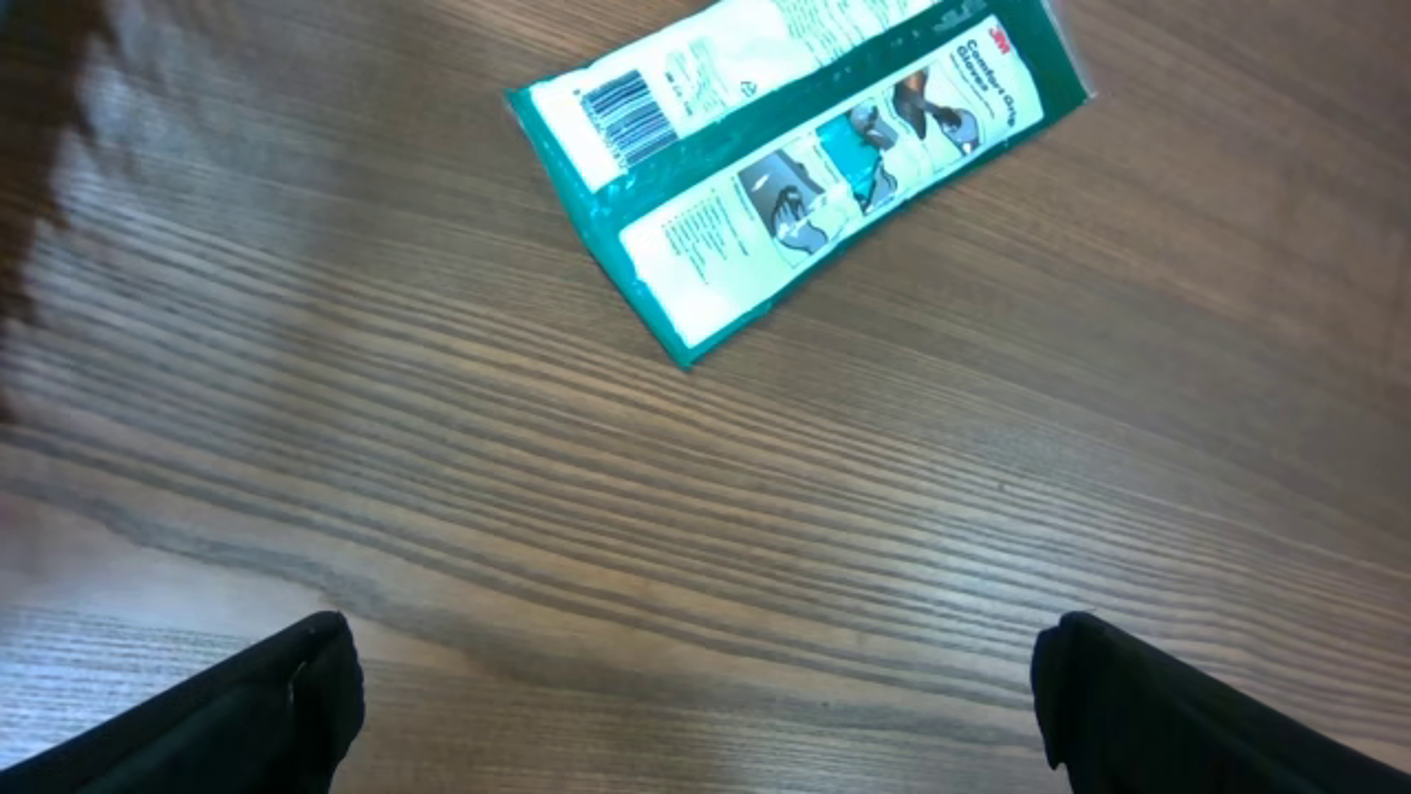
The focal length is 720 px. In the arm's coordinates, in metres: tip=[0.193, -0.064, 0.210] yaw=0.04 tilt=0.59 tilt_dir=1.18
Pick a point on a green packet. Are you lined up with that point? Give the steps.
Green packet: at (741, 135)
Where the gripper would land: (564, 510)
Error right in the image ≈ 0.075 m
Error up in the image ≈ 0.170 m
Image right, in the arm's axes = (cos(yaw), sin(yaw)) = (cos(0.04), sin(0.04)) = (0.999, 0.040)
Image up, in the arm's axes = (-sin(yaw), cos(yaw)) = (-0.040, 0.999)
Move = error right · image right + error up · image up = 0.075 · (0.999, 0.040) + 0.170 · (-0.040, 0.999) = (0.068, 0.173) m
Target = tip + move = (0.193, -0.064) + (0.068, 0.173) = (0.261, 0.109) m
Length of the move = √(0.068² + 0.173²) = 0.186 m
Lined up (within 0.02 m)? 0.186 ≥ 0.02, so no
